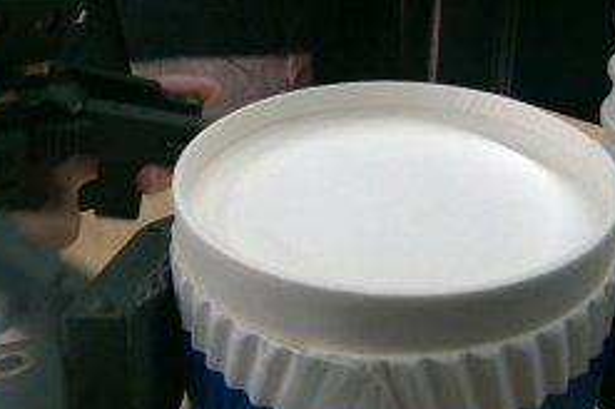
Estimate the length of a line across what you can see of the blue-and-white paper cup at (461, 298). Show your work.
Physical size: about 5.6 cm
Edges: (180, 298), (613, 298)
Size in pixels = 613 - 180 = 433 px
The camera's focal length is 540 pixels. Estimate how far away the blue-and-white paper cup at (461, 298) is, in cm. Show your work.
Distance = focal length * physical size / size in pixels = 540 * 5.6 / 433 = 7.0 cm
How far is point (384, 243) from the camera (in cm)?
6.8
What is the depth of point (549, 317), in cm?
6.2
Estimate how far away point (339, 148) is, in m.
0.088
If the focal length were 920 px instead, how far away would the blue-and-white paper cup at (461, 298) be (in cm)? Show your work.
Distance = focal length * physical size / size in pixels = 920 * 5.6 / 433 = 11.9 cm
